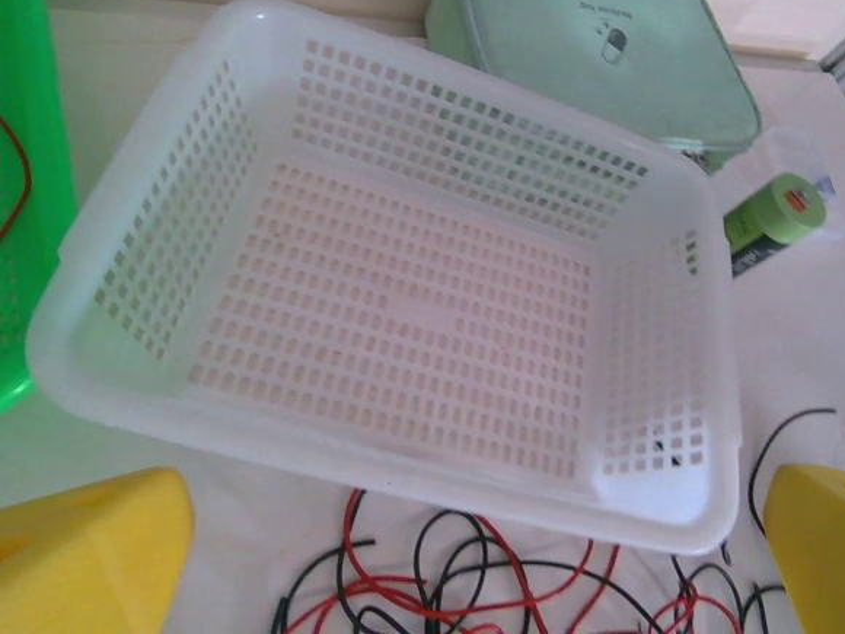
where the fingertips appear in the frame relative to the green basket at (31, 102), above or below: below
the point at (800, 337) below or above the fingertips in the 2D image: above
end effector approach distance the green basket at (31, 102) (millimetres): 230
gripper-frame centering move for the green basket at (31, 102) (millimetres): left: 225, then up: 30
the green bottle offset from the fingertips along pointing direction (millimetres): 332
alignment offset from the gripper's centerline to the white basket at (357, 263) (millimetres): left: 80, then down: 88
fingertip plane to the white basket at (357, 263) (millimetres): 296
